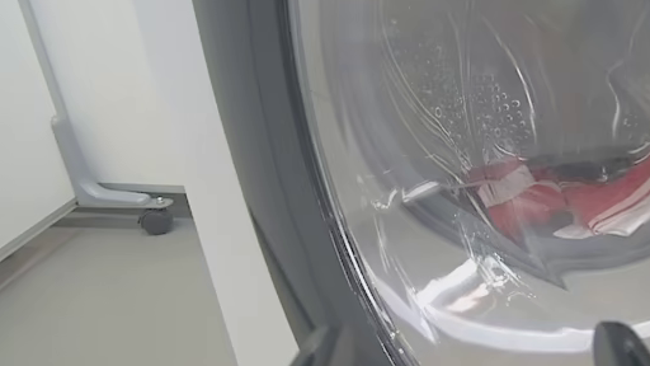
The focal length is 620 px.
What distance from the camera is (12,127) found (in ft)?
3.542

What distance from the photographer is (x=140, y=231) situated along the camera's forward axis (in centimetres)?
104.3

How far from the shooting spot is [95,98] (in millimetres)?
1133

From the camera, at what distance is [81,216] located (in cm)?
110.6

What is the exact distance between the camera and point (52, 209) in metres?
1.162

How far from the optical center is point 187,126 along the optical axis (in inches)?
17.52

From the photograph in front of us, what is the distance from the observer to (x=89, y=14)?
1.068 metres

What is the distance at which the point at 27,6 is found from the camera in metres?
1.090

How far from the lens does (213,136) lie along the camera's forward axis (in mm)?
444
